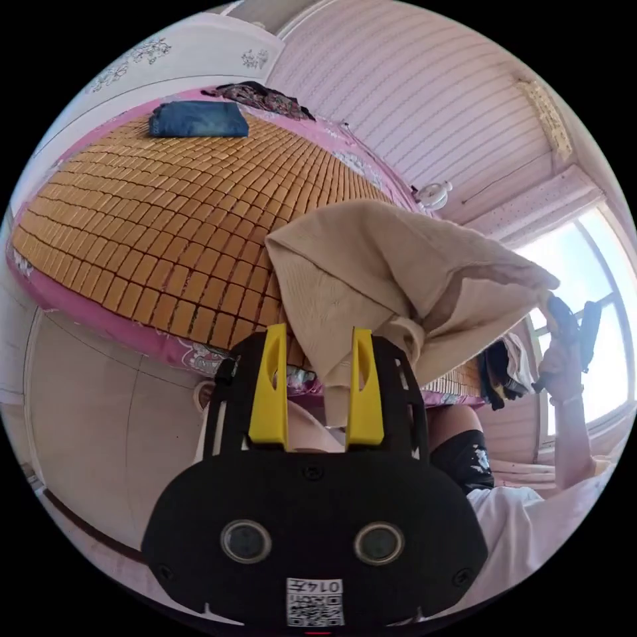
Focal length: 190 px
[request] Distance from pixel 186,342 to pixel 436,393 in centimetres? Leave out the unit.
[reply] 51.7
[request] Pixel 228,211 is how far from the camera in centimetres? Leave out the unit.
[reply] 24.4
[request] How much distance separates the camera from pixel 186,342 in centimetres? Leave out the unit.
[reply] 17.3
